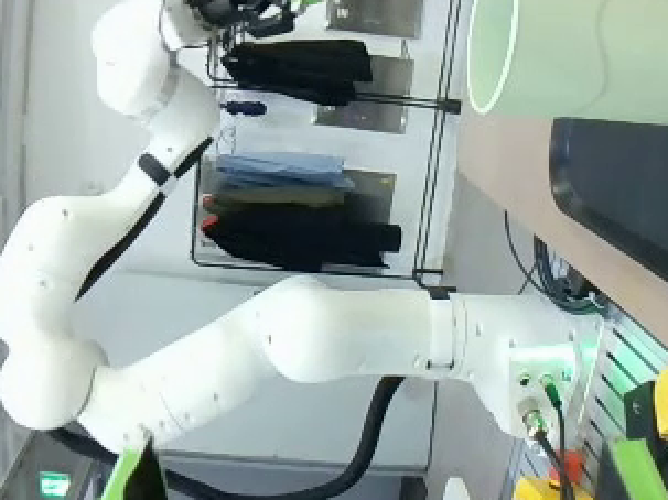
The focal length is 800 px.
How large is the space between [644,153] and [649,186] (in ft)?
0.083

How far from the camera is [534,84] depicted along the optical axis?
1.226 feet

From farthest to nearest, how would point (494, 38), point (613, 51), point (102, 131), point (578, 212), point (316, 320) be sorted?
point (102, 131)
point (316, 320)
point (578, 212)
point (494, 38)
point (613, 51)

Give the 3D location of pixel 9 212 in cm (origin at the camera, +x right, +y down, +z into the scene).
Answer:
(-177.3, -19.9, 413.3)

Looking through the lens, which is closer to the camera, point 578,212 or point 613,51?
point 613,51

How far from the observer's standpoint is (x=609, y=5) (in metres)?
0.365

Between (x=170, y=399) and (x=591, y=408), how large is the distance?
0.499m

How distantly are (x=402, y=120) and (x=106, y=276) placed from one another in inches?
73.16

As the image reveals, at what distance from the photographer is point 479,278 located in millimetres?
3864

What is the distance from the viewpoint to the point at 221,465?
460.2 cm

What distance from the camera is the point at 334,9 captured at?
13.482 feet

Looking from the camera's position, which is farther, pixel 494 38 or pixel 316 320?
pixel 316 320

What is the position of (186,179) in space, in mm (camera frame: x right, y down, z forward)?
(-813, -385, 4334)

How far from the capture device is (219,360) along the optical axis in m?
0.926

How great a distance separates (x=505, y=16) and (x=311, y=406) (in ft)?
13.828

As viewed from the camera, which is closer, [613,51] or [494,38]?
[613,51]

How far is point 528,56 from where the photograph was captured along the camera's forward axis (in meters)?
0.362

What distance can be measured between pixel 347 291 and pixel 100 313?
12.299 ft

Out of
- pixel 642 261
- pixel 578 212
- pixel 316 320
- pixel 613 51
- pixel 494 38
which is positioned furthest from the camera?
pixel 316 320

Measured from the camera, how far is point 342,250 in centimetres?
420.5

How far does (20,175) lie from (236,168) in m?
1.209

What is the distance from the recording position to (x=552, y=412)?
924mm

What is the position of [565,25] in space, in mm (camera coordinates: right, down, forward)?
(110, -107, 360)
